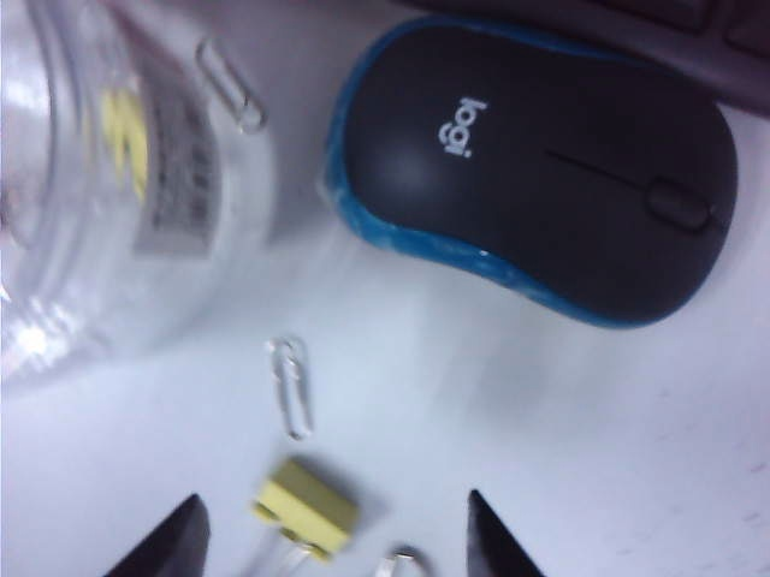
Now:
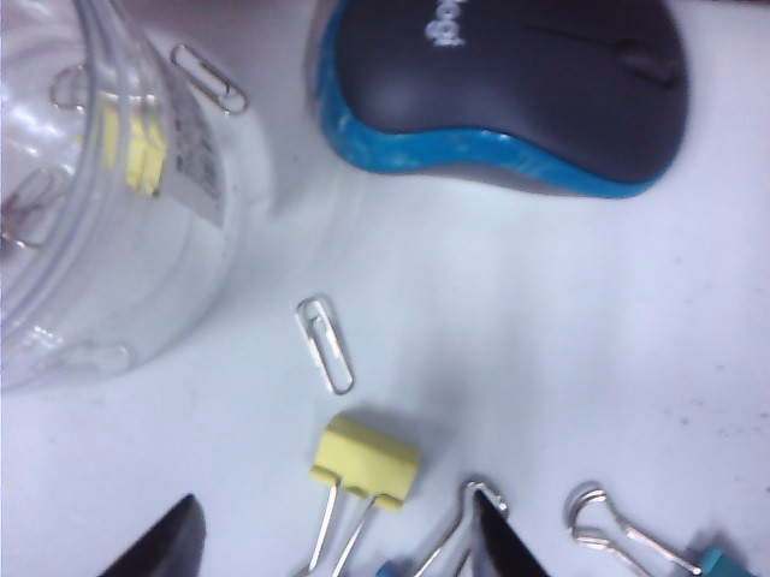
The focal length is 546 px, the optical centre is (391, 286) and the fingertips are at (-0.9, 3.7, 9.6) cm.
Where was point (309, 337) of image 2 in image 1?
[277, 376]
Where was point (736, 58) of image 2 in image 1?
out of view
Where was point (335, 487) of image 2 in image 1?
[270, 526]
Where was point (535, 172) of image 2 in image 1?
[524, 292]
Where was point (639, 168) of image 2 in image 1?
[639, 310]
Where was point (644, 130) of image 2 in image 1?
[654, 275]
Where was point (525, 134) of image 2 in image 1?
[517, 260]
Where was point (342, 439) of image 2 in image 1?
[287, 483]
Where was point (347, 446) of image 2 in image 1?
[290, 490]
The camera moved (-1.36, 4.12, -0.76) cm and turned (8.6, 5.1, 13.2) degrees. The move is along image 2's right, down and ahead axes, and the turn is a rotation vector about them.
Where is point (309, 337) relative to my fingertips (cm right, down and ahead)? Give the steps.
Match in image 1: (277, 376)
Lens distortion: small
Corrected for the turn = (277, 376) rotated by (-8.6, -5.1, -13.2) degrees = (255, 497)
Disparity in y = 497 - 337 = 160 px
Pixels from centre = 497 - 286 = 211 px
Depth = (focal length * move down - pixels from centre * move ahead) / disparity = (546 * 4.12 - 211 * (-0.76)) / 160 = (2249.52 - (-160.36)) / 160 = 2409.88 / 160 = 15.1 cm
Right of the camera = (x - centre x) * depth / focal length = (309 - 391) * 15.1 / 546 = -2.3 cm
Down from the camera = (y - centre y) * depth / focal length = (337 - 286) * 15.1 / 546 = 1.4 cm
Offset = (right, down, depth) - fingertips = (-2.3, 1.4, 15.1) - (-0.9, 3.7, 9.6) = (-1.4, -2.3, 5.5) cm
Is that point where the fingertips would close? no
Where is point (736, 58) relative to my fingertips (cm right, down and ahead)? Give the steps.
Match in image 1: out of view, so can't triangulate
Estimated depth ≈ 15.7 cm
Right of the camera = (x - centre x) * depth / focal length = (736 - 391) * 15.7 / 546 = 9.9 cm
Down from the camera = (y - centre y) * depth / focal length = (58 - 286) * 15.7 / 546 = -6.6 cm
Offset = (right, down, depth) - fingertips = (9.9, -6.6, 15.7) - (-0.9, 3.7, 9.6) = (10.8, -10.3, 6.1) cm
Is that point where the fingertips would close? no
